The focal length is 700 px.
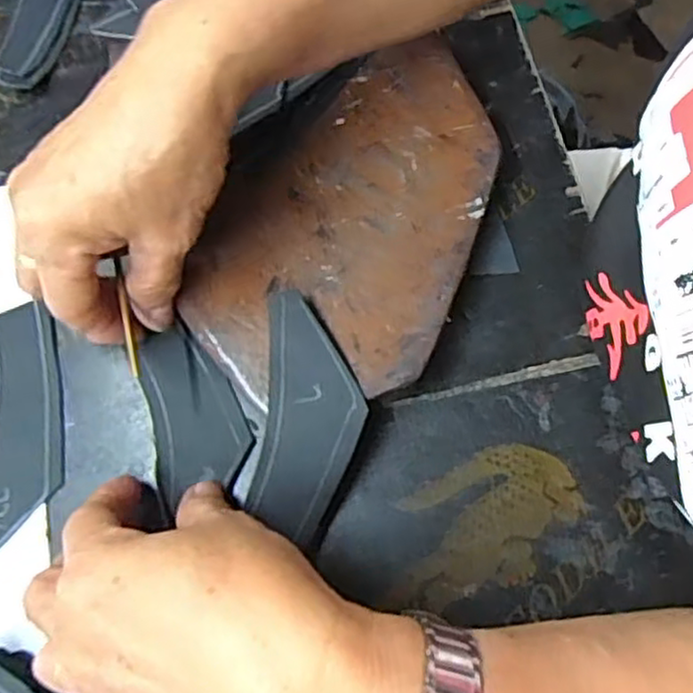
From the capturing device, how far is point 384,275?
32.6 centimetres

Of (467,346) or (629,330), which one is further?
(467,346)

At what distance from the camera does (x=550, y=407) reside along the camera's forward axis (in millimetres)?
314

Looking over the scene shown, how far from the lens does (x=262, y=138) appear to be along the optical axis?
0.360 m

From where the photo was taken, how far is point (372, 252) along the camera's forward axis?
0.331 m

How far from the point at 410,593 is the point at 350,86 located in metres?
0.249

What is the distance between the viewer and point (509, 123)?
0.362 m

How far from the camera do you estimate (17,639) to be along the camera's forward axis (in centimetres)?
31.7

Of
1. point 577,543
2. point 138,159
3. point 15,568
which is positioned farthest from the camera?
point 15,568

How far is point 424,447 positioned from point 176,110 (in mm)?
174

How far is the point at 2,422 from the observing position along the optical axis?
35.0 cm

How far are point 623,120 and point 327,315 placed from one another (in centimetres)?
99.0

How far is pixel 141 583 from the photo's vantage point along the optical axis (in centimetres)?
22.8

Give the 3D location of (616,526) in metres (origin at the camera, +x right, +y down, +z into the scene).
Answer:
(0.118, 0.077, 0.294)

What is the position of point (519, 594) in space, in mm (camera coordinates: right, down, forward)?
(73, 103, 292)

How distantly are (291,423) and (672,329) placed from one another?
162 millimetres

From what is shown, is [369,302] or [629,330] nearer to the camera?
[629,330]

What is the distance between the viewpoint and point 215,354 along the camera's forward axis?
1.082 ft

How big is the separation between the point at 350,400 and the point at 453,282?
0.238ft

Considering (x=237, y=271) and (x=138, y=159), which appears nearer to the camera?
(x=138, y=159)

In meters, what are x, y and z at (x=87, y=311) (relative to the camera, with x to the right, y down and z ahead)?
(-0.106, -0.016, 0.311)

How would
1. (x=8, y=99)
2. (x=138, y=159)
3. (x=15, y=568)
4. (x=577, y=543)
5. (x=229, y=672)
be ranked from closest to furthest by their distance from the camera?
1. (x=229, y=672)
2. (x=138, y=159)
3. (x=577, y=543)
4. (x=15, y=568)
5. (x=8, y=99)

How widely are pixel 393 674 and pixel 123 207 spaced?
187 millimetres
